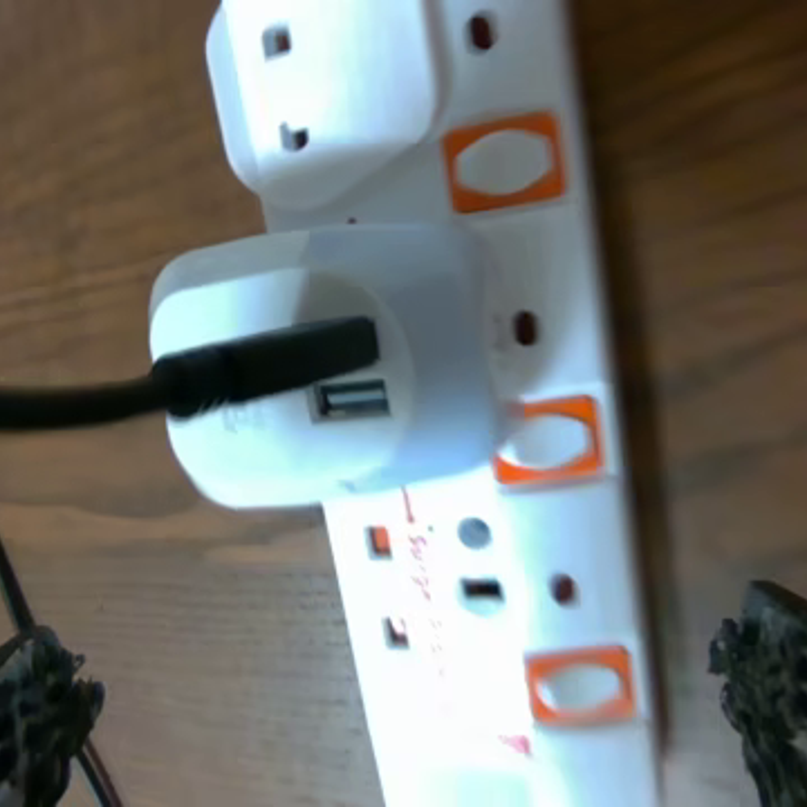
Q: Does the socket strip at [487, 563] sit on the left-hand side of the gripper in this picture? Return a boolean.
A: False
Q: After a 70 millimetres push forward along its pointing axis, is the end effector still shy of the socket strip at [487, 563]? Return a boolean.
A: False
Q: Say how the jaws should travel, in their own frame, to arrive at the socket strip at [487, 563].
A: Right: 23 millimetres, then down: 22 millimetres, then forward: 51 millimetres
